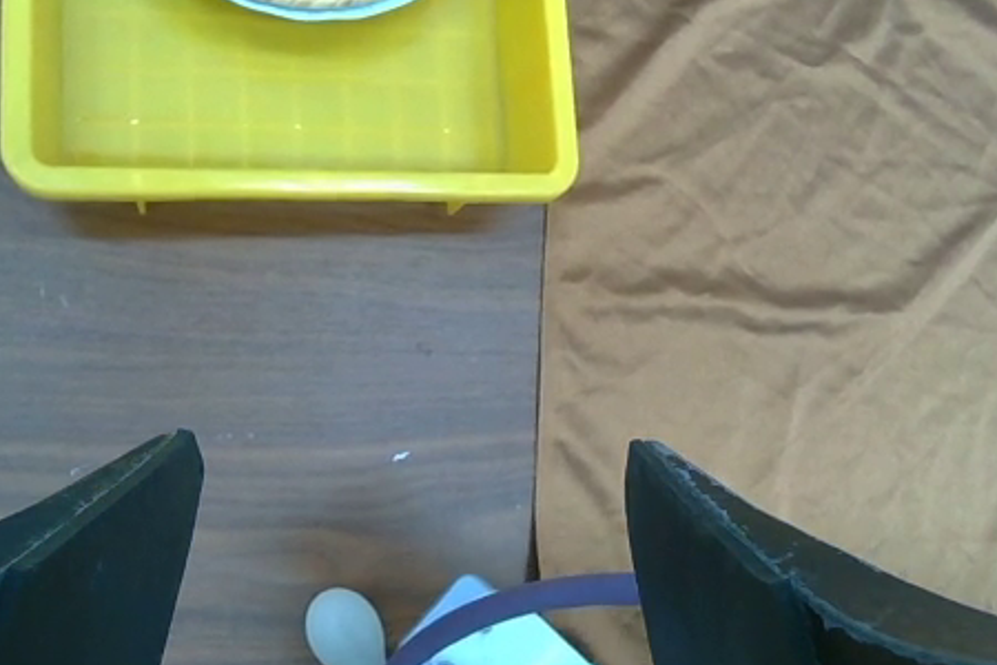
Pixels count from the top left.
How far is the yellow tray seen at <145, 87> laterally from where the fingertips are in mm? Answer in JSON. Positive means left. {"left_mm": 140}
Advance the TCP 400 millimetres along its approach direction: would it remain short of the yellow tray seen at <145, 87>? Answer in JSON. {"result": false}
